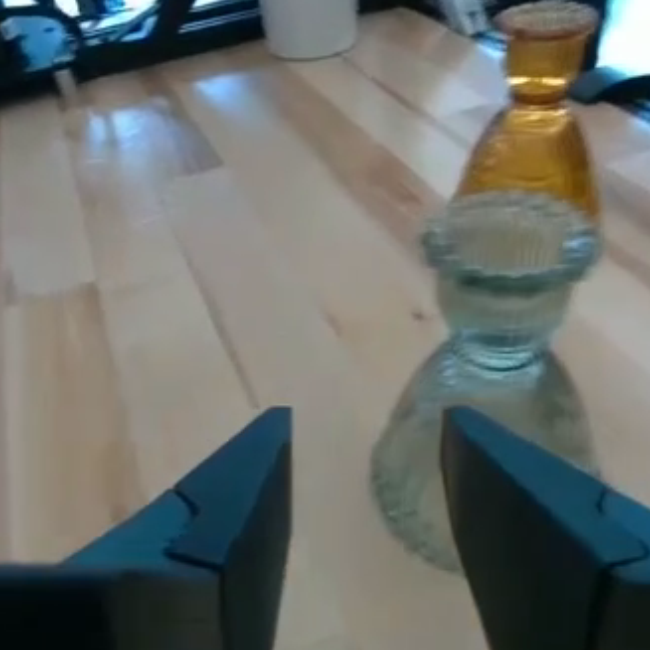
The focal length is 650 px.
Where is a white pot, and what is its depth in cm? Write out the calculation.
Pixel: (301, 2)
Edges: (261, 11), (356, 11)
Size in pixels = 356 − 261 = 95 px
True size ≈ 7.7 cm
Depth = focal length × true size / size in pixels = 650 × 7.7 / 95 = 52.7 cm
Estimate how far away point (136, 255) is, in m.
0.334
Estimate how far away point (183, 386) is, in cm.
25.7
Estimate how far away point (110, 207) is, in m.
0.377
